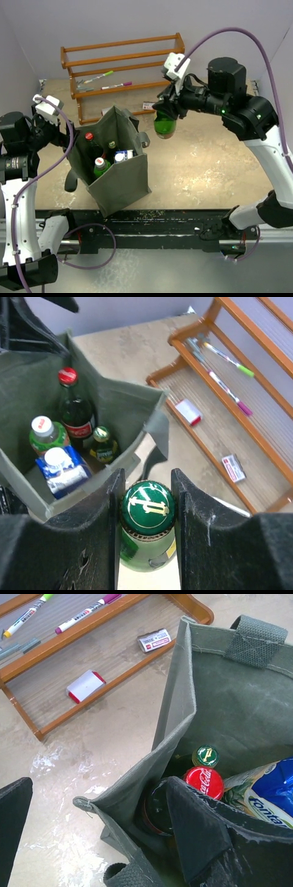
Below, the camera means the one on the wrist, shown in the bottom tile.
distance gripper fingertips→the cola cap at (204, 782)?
~7.2 cm
